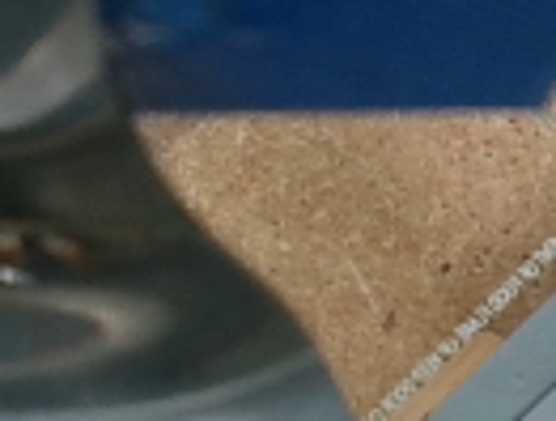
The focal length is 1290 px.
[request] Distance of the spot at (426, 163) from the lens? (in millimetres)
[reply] ~254 mm
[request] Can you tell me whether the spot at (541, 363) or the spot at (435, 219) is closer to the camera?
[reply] The spot at (541, 363)
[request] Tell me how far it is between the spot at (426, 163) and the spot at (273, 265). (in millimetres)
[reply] ~35 mm
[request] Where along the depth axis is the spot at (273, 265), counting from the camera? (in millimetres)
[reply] ~253 mm
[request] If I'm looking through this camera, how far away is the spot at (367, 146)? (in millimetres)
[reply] ~253 mm
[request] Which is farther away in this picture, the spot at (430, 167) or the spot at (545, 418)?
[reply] The spot at (430, 167)
